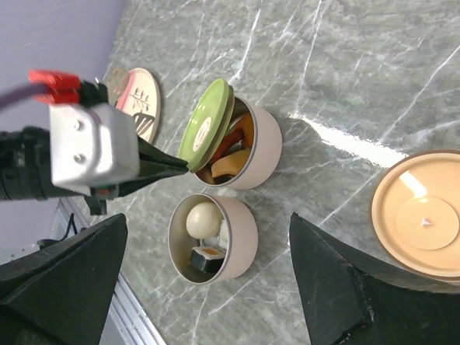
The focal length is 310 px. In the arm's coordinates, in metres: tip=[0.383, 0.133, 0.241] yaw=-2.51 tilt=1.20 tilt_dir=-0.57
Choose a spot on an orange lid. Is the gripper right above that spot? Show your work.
Orange lid: pixel (416, 201)
Spot straight below the gripper: (368, 230)
Error right in the image ~ 0.048 m
Error up in the image ~ 0.025 m
Image right, in the arm's axes = (cos(yaw), sin(yaw)) = (cos(-2.51), sin(-2.51)) = (-0.807, -0.590)
Image up, in the arm's axes = (-sin(yaw), cos(yaw)) = (0.590, -0.807)
Move = error right * image right + error up * image up = 0.048 * (-0.807, -0.590) + 0.025 * (0.590, -0.807) = (-0.024, -0.048) m
New position = tip + move = (0.383, 0.133) + (-0.024, -0.048) = (0.359, 0.085) m
Distance to move = sqrt((-0.024)**2 + (-0.048)**2) = 0.054 m
Lined up (within 0.02 m)? 0.054 >= 0.02, so no
